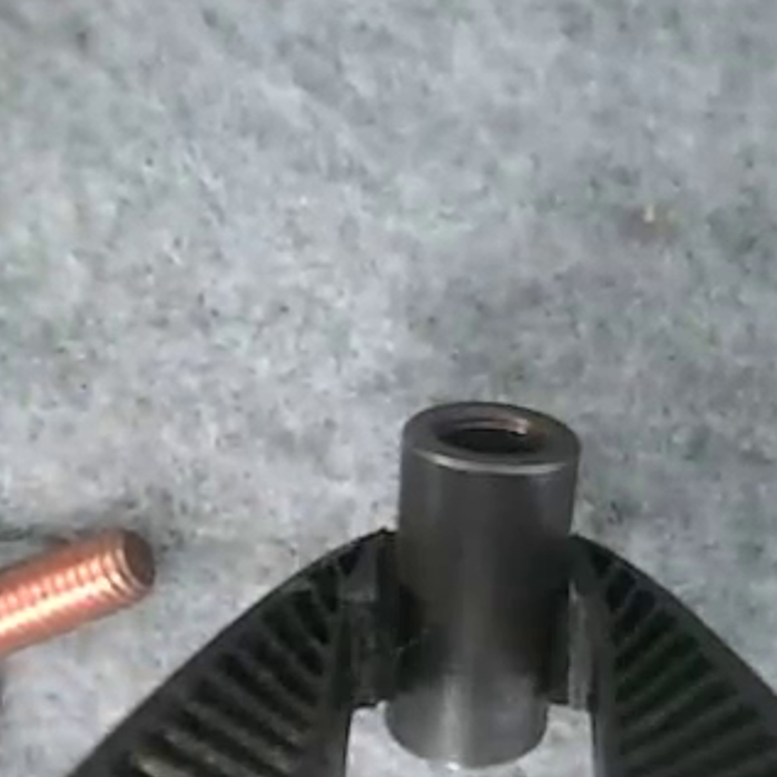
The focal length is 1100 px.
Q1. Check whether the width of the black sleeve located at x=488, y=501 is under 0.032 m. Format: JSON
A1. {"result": true}

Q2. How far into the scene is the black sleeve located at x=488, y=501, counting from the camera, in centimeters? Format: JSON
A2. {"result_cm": 10.5}

